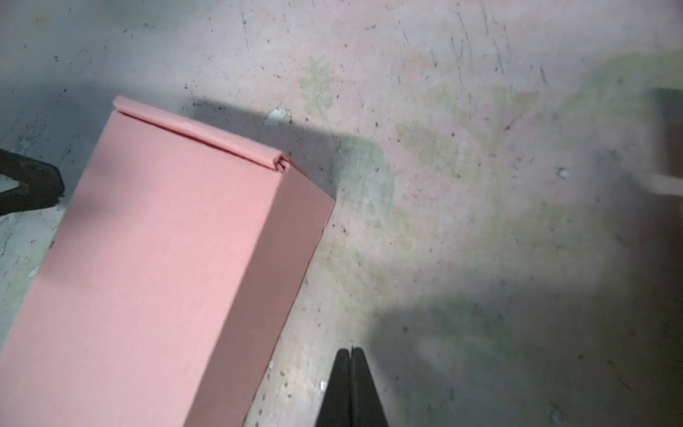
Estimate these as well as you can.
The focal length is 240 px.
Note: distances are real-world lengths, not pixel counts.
Find the distance between the point at (x=483, y=339) and the point at (x=77, y=209).
=> 19.0 centimeters.
What is the depth separation between the point at (x=612, y=361) and the point at (x=77, y=209), the farther of the two?
=> 2.3 centimeters.
Is the point at (x=72, y=330) at a shallower depth than the point at (x=190, y=38)?
=> Yes.
